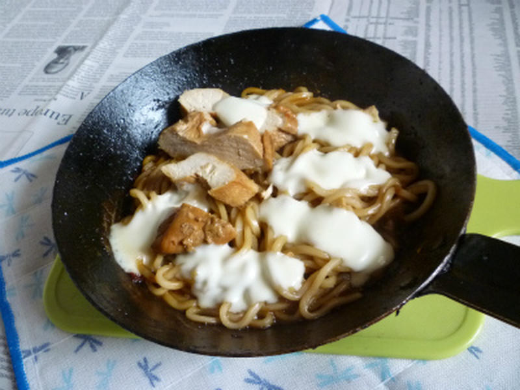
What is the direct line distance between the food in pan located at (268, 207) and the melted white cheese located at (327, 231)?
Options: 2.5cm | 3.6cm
3.6cm

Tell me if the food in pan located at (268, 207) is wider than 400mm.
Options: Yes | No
No

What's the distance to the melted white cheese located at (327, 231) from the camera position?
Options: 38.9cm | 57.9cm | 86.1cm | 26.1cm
38.9cm

